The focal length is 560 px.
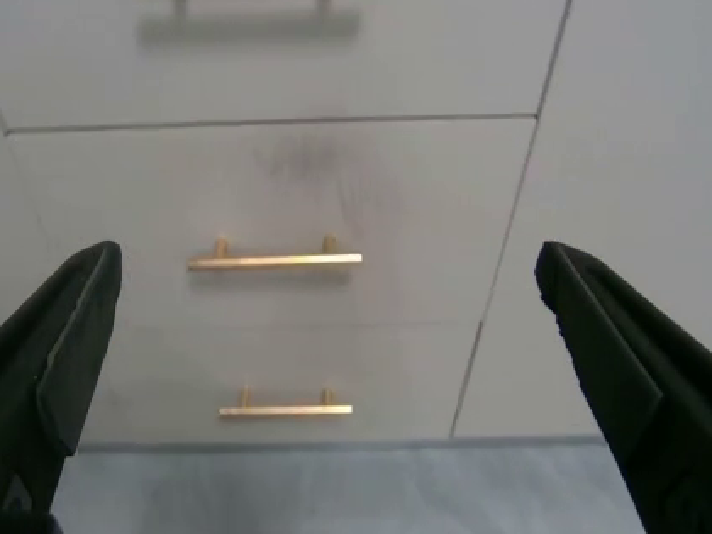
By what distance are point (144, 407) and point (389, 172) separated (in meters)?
0.450

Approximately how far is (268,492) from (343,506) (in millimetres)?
108

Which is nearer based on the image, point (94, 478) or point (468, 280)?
point (468, 280)

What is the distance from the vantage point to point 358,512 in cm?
77.6

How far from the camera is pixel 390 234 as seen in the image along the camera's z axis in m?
0.513

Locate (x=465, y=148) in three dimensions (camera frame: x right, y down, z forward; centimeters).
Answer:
(8.6, -9.5, 45.6)

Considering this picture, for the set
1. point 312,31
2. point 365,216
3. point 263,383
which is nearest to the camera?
point 312,31

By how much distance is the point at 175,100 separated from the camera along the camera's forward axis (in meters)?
0.399

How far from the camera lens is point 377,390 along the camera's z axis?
69.1 centimetres

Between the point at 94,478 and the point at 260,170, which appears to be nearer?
the point at 260,170

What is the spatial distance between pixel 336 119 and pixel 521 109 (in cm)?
14.1

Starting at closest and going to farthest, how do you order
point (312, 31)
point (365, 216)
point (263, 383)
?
point (312, 31) → point (365, 216) → point (263, 383)

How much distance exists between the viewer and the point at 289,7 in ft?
1.199

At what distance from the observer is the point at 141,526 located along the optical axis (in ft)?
2.462

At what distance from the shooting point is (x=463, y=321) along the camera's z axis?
610 mm

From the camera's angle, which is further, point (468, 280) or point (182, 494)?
point (182, 494)

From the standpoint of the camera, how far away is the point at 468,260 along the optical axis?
545 millimetres

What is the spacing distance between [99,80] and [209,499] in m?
0.616

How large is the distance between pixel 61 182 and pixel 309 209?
0.686 feet

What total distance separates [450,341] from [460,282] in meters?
0.095

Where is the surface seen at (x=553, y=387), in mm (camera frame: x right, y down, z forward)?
(243, 150, 720)

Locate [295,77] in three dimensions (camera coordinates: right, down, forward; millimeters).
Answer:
(-44, -138, 399)

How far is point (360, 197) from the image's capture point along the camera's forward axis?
0.480 m
